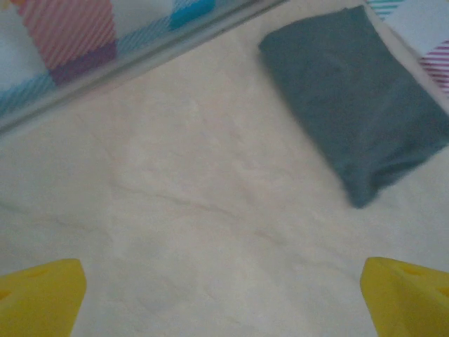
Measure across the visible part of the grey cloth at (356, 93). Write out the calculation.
Physical size ≈ 23.0 cm
Endpoints: (308, 19), (407, 172)
Size in the image = √((407 − 308)² + (172 − 19)²) = 182 px
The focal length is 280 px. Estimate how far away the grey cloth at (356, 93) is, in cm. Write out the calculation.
Distance = focal length × physical size / size in the image = 280 × 23.0 / 182 = 35.4 cm
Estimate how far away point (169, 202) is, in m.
0.284
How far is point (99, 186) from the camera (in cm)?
27.1
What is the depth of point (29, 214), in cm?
24.8
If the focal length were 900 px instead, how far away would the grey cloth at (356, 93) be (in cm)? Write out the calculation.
Distance = focal length × physical size / size in the image = 900 × 23.0 / 182 = 113.7 cm
